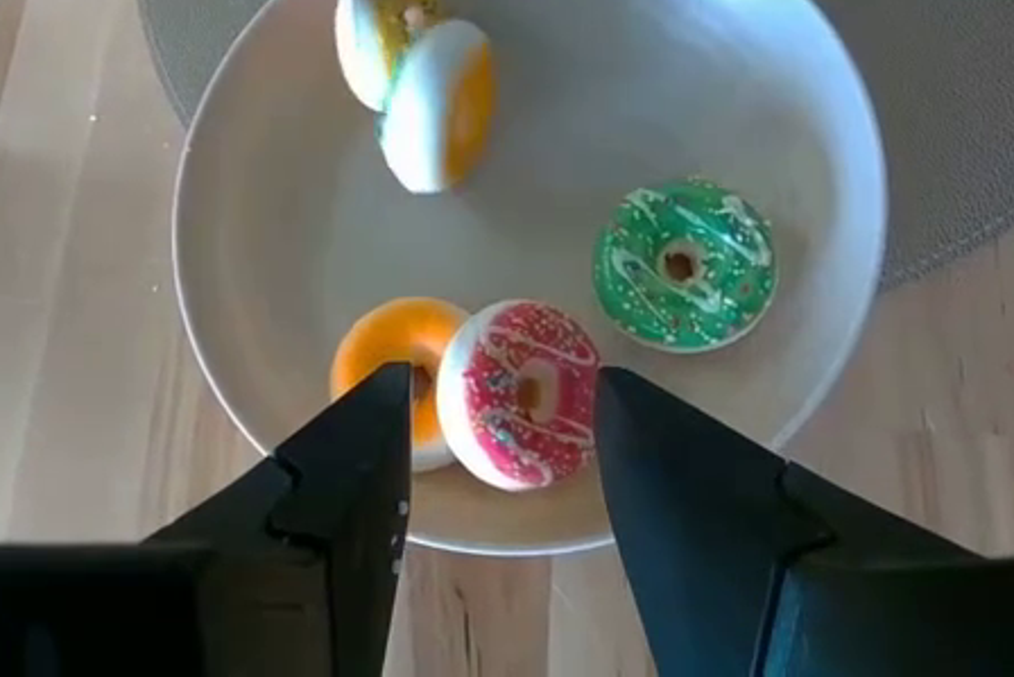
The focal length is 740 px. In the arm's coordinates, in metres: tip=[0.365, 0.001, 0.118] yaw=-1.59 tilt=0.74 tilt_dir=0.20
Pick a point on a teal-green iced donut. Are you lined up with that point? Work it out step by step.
Teal-green iced donut: at (684, 261)
Where the gripper would land if lowered vertically: (554, 463)
Offset right in the picture ≈ 0.038 m
Offset up in the picture ≈ 0.055 m
Picture right, in the arm's axes = (cos(yaw), sin(yaw)) = (cos(-1.59), sin(-1.59)) = (-0.019, -1.000)
Picture up, in the arm's axes = (-sin(yaw), cos(yaw)) = (1.000, -0.019)
Move = offset right · picture right + offset up · picture up = 0.038 · (-0.019, -1.000) + 0.055 · (1.000, -0.019) = (0.054, -0.039) m
Goal = tip + move = (0.365, 0.001) + (0.054, -0.039) = (0.419, -0.038) m
Length of the move = √(0.054² + (-0.039)²) = 0.067 m
Lined up (within 0.02 m)? 0.067 ≥ 0.02, so no
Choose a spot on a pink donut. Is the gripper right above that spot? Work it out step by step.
Pink donut: at (519, 361)
Where the gripper would land if lowered vertically: (554, 463)
Offset right in the picture ≈ -0.007 m
Offset up in the picture ≈ 0.025 m
Picture right, in the arm's axes = (cos(yaw), sin(yaw)) = (cos(-1.59), sin(-1.59)) = (-0.019, -1.000)
Picture up, in the arm's axes = (-sin(yaw), cos(yaw)) = (1.000, -0.019)
Move = offset right · picture right + offset up · picture up = -0.007 · (-0.019, -1.000) + 0.025 · (1.000, -0.019) = (0.025, 0.007) m
Goal = tip + move = (0.365, 0.001) + (0.025, 0.007) = (0.390, 0.008) m
Length of the move = √(0.025² + 0.007²) = 0.026 m
Lined up (within 0.02 m)? 0.026 ≥ 0.02, so no
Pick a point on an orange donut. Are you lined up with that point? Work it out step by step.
Orange donut: at (404, 333)
Where the gripper would land if lowered vertically: (554, 463)
Offset right in the picture ≈ -0.040 m
Offset up in the picture ≈ 0.037 m
Picture right, in the arm's axes = (cos(yaw), sin(yaw)) = (cos(-1.59), sin(-1.59)) = (-0.019, -1.000)
Picture up, in the arm's axes = (-sin(yaw), cos(yaw)) = (1.000, -0.019)
Move = offset right · picture right + offset up · picture up = -0.040 · (-0.019, -1.000) + 0.037 · (1.000, -0.019) = (0.038, 0.039) m
Goal = tip + move = (0.365, 0.001) + (0.038, 0.039) = (0.403, 0.040) m
Length of the move = √(0.038² + 0.039²) = 0.054 m
Lined up (within 0.02 m)? 0.054 ≥ 0.02, so no
